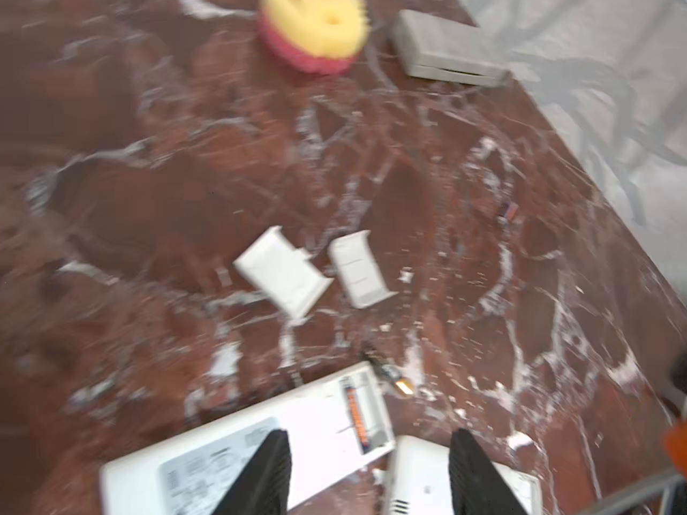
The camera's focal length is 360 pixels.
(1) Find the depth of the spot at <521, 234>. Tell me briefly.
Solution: The spot at <521, 234> has a depth from the camera of 40.0 centimetres.
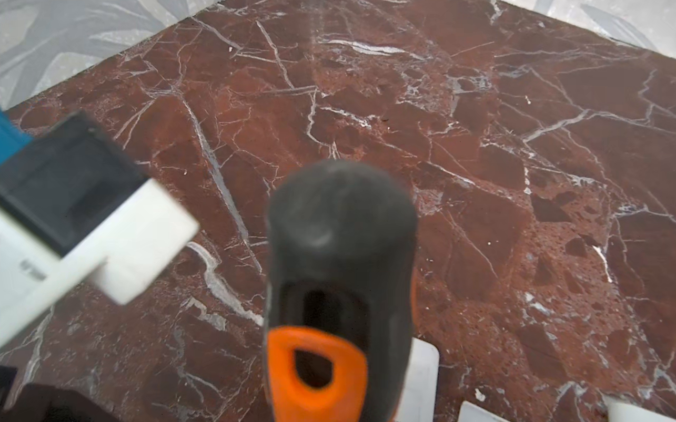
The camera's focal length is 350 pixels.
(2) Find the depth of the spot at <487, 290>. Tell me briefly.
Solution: The spot at <487, 290> has a depth from the camera of 24.3 centimetres.
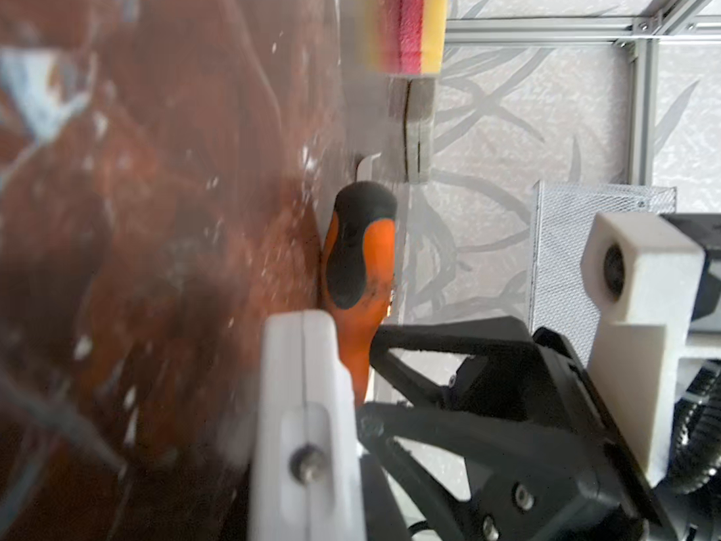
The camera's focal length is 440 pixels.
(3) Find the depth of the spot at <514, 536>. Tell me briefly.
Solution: The spot at <514, 536> has a depth from the camera of 17.6 centimetres.
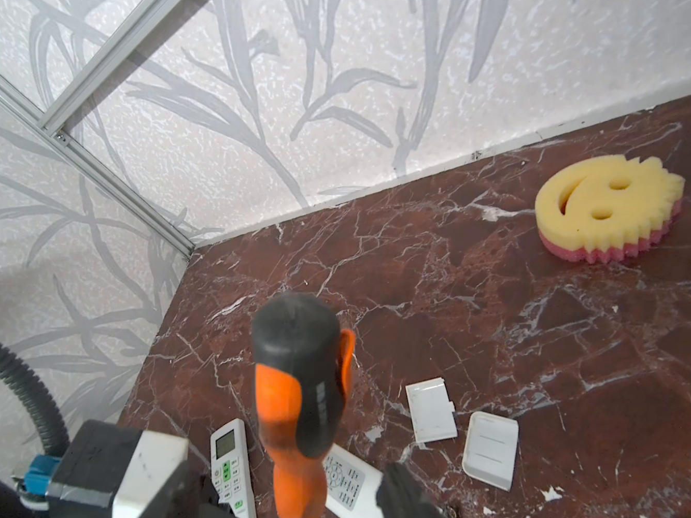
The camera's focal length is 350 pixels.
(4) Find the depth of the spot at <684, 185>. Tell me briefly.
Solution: The spot at <684, 185> has a depth from the camera of 40.3 centimetres.
